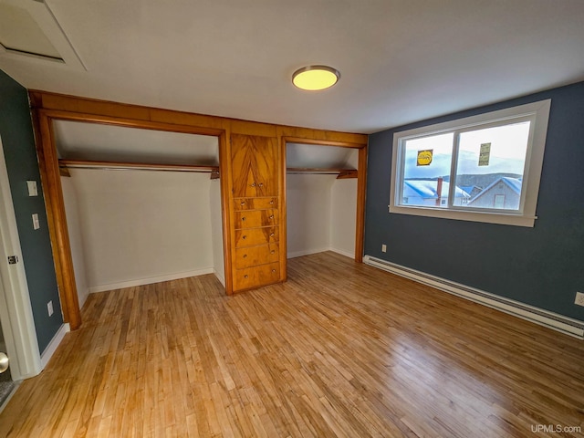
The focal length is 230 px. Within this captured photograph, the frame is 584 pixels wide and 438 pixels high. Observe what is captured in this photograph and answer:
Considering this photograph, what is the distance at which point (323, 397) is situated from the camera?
4.92 ft

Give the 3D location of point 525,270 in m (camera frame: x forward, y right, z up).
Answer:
(2.34, 2.33, -0.52)

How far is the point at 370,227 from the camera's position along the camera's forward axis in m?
3.93

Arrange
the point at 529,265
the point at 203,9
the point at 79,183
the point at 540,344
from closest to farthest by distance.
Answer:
1. the point at 203,9
2. the point at 540,344
3. the point at 529,265
4. the point at 79,183

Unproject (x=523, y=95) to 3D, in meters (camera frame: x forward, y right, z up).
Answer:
(2.21, 2.18, 1.17)

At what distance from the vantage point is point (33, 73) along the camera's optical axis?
1645 millimetres

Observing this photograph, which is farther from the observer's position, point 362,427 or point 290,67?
point 290,67

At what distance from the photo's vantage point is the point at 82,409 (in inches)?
56.2

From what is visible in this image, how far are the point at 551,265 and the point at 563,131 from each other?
1.21 meters

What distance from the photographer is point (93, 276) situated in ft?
9.80

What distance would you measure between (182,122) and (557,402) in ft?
12.1

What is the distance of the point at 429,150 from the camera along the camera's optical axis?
313cm

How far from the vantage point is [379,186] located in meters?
3.75

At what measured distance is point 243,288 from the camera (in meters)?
3.03

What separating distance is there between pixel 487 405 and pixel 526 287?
1.53 m

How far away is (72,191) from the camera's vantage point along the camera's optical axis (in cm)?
267

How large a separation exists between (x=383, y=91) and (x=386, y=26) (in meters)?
0.90

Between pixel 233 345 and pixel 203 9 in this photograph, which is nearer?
pixel 203 9

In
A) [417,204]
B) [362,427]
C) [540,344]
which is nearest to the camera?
[362,427]

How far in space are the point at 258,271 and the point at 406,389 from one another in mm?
2034

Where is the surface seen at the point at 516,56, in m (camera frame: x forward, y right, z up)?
(1.50, 1.44, 1.04)

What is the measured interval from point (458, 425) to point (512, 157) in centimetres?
247

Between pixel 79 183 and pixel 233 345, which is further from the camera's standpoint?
pixel 79 183
